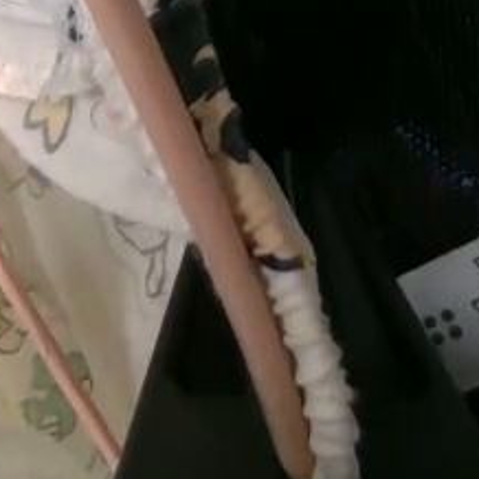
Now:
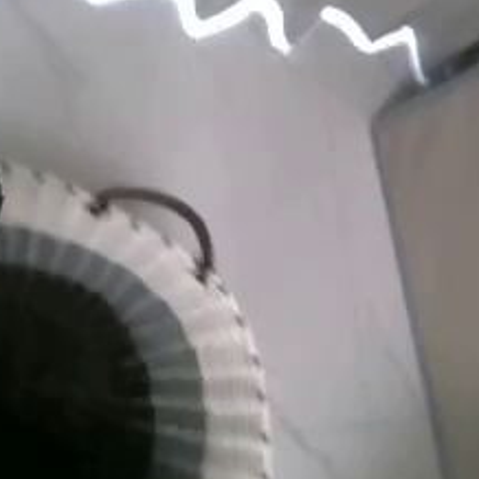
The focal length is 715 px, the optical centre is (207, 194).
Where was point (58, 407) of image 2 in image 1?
out of view
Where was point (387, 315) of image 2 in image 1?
out of view
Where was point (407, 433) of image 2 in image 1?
out of view
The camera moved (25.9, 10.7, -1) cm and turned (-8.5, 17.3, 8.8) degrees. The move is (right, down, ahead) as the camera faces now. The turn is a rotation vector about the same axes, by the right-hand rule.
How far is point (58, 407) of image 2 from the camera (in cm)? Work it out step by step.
Match in image 1: out of view, so can't triangulate
Depth by eye ≈ 103.7 cm
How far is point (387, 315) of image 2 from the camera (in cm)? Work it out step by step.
Match in image 1: out of view, so can't triangulate
Depth by eye ≈ 140.8 cm
